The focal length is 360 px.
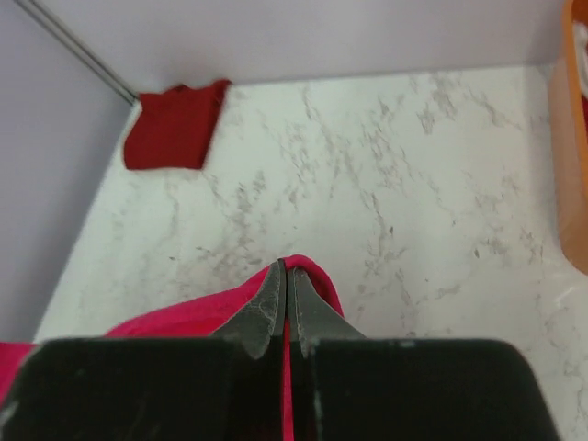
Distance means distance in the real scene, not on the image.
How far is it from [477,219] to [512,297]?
0.396ft

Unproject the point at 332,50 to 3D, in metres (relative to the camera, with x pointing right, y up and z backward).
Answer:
(0.075, 0.322, -0.676)

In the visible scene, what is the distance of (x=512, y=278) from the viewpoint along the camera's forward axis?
490 mm

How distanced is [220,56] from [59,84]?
1.254 feet

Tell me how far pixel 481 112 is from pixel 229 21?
482mm

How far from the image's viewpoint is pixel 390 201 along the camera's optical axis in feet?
1.948

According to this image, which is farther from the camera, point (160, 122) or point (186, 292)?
point (160, 122)

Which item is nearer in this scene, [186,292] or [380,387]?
[380,387]

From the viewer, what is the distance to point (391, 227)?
1.893 ft

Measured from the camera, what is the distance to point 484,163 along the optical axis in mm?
564

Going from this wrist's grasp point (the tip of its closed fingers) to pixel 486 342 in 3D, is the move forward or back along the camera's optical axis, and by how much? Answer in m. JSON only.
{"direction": "back", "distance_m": 0.115}

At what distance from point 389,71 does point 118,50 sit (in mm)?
610

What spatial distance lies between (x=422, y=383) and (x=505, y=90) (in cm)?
70.4

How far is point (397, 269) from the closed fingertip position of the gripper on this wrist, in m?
0.435

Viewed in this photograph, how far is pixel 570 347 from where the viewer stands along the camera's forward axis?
44.1cm

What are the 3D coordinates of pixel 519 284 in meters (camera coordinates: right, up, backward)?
(0.310, -0.086, -0.485)

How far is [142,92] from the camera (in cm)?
96.2

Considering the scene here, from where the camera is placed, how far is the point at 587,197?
0.355 metres

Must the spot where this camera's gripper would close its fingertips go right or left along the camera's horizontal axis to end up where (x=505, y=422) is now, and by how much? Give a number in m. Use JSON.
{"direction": "right", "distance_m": 0.019}

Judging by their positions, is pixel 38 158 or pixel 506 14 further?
pixel 38 158

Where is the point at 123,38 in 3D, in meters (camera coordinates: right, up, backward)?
(-0.370, 0.402, -0.779)

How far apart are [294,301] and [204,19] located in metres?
0.728

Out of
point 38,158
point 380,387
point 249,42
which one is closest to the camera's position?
point 380,387

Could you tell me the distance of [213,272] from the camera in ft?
2.171

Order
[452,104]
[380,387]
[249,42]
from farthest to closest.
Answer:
[249,42] > [452,104] > [380,387]

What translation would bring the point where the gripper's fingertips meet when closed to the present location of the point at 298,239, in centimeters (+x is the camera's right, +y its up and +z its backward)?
(1.2, -1.0, -47.8)

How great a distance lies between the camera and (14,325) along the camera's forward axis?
776 millimetres
